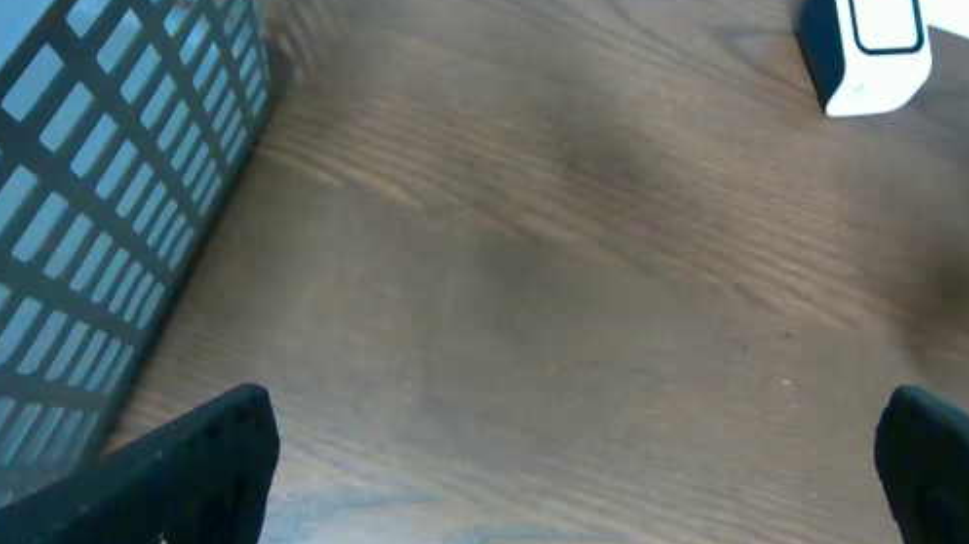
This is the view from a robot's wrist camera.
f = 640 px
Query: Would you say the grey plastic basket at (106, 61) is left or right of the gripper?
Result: Left, that's it.
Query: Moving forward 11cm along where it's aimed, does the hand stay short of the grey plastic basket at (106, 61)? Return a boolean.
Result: true
